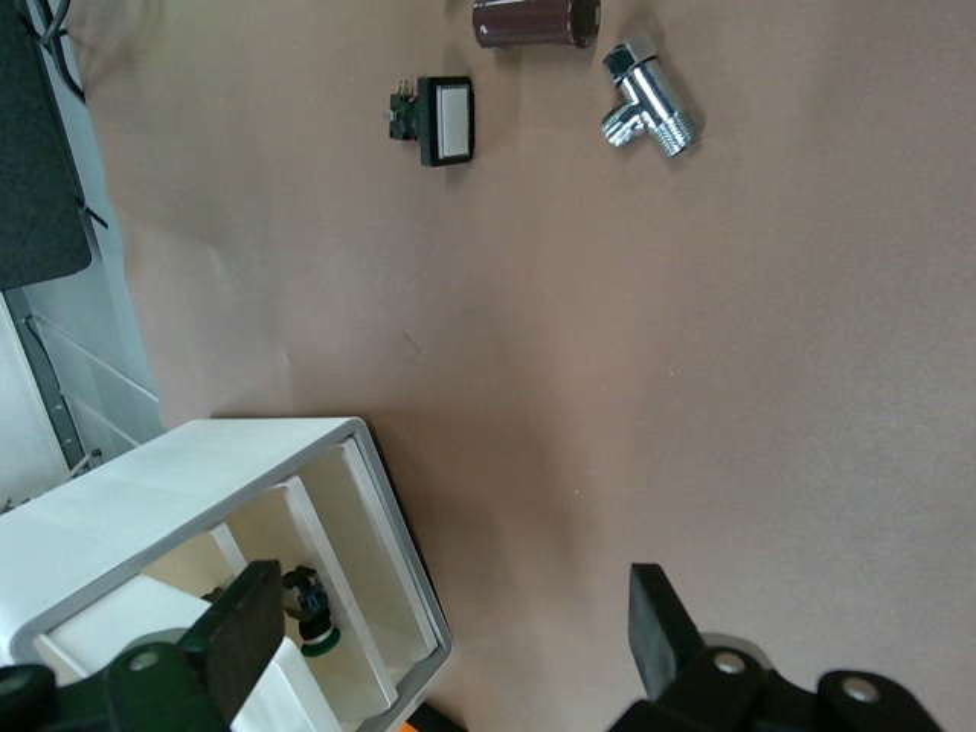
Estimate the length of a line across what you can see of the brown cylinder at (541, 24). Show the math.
True size ≈ 6.6 cm
Edges: (473, 24), (598, 24)
Size in the image = 598 - 473 = 125 px
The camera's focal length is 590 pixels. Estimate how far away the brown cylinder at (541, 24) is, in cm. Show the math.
Distance from the camera = focal length · true size / size in the image = 590 · 6.6 / 125 = 31.2 cm
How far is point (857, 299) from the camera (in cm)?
27.8
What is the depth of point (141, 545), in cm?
41.0
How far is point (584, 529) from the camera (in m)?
0.444
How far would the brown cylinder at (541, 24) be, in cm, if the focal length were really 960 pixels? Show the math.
Distance from the camera = focal length · true size / size in the image = 960 · 6.6 / 125 = 50.7 cm
